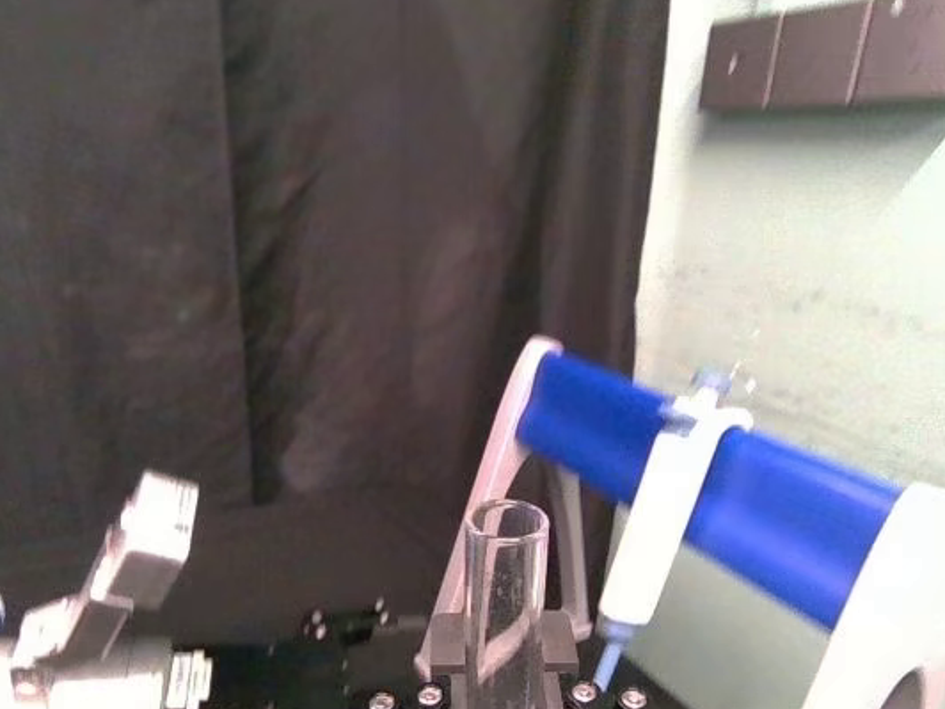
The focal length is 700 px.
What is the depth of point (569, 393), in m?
0.475
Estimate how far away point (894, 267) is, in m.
0.653
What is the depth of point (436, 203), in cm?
78.4
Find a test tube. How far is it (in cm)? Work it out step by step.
Pixel: (496, 592)
Edges: (466, 638), (537, 638)
Size in pixels = 537 - 466 = 71 px
True size ≈ 1.5 cm
Distance from the camera = focal length · true size / size in pixels = 700 · 1.5 / 71 = 14.8 cm
